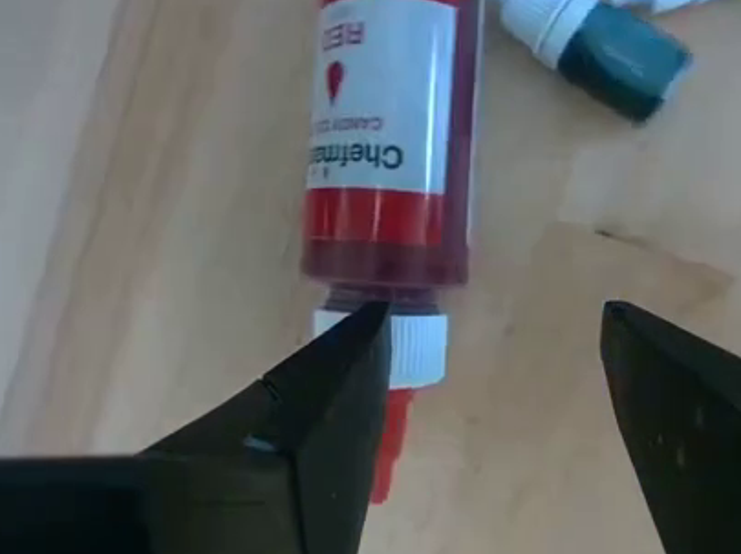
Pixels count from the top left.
Which way is the red dropper bottle at (392, 125) from the hand, and how far along each of the hand's axes (inches)?
Left 0.8 inches, up 1.4 inches, forward 0.5 inches.
